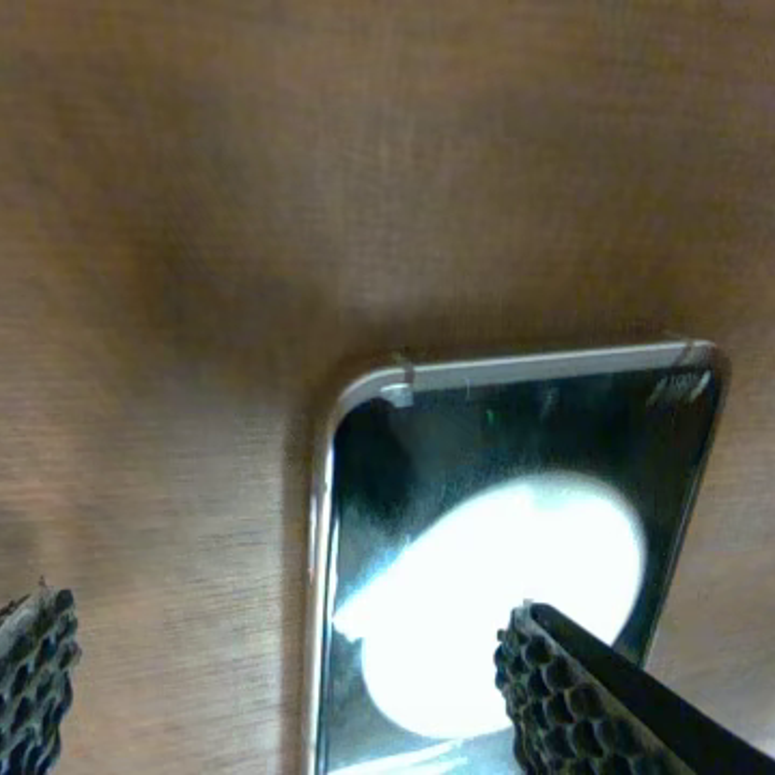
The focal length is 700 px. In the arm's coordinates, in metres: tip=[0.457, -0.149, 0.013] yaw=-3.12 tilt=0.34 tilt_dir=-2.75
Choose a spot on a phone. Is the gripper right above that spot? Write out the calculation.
Phone: at (509, 466)
Spot straight below the gripper: (262, 564)
Gap right in the image ≈ 0.038 m
Gap up in the image ≈ 0.015 m
Image right, in the arm's axes = (cos(yaw), sin(yaw)) = (cos(-3.12), sin(-3.12)) = (-1.000, -0.022)
Image up, in the arm's axes = (-sin(yaw), cos(yaw)) = (0.022, -1.000)
Move = gap right * image right + gap up * image up = 0.038 * (-1.000, -0.022) + 0.015 * (0.022, -1.000) = (-0.038, -0.016) m
New position = tip + move = (0.457, -0.149) + (-0.038, -0.016) = (0.419, -0.165) m
Distance to move = sqrt((-0.038)^2 + (-0.016)^2) = 0.041 m
Lined up (within 0.02 m)? 0.041 >= 0.02, so no
